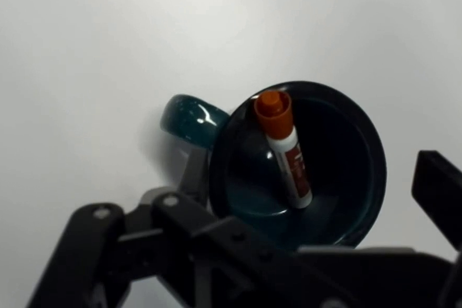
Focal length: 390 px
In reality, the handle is 1.0 inches wide.
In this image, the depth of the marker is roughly 8.6 inches.
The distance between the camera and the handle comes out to 8.5 inches.
